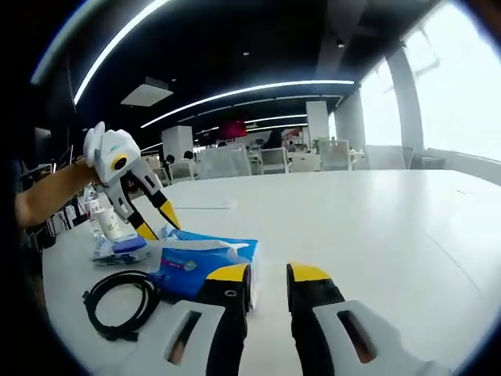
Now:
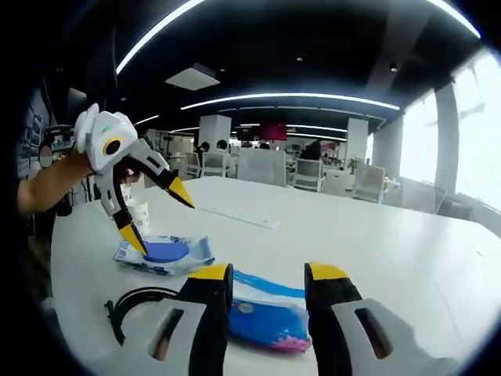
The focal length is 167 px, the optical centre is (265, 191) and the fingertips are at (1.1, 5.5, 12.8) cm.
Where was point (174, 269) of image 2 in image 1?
[137, 254]
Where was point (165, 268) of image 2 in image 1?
[130, 254]
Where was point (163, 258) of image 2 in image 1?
[129, 247]
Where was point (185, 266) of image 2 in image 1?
[147, 251]
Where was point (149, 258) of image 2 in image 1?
[117, 250]
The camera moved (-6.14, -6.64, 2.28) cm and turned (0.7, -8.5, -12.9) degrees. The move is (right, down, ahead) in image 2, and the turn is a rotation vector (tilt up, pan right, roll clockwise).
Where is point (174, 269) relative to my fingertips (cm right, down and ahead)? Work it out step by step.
Match in image 1: (137, 254)
Lens distortion: too large to triangulate
Depth ≈ 22.8 cm
Right of the camera ≈ -15.3 cm
Down from the camera ≈ 13.1 cm
From the fingertips = (right, down, depth) − fingertips = (-15.3, 13.1, 22.8) − (1.1, 5.5, 12.8) = (-16.4, 7.6, 10.0) cm
Is that point where the fingertips would close? no
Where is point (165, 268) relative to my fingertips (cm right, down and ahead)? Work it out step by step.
Match in image 1: (130, 254)
Lens distortion: too large to triangulate
Depth ≈ 22.0 cm
Right of the camera ≈ -16.6 cm
Down from the camera ≈ 12.9 cm
From the fingertips = (right, down, depth) − fingertips = (-16.6, 12.9, 22.0) − (1.1, 5.5, 12.8) = (-17.7, 7.4, 9.2) cm
Is that point where the fingertips would close? no
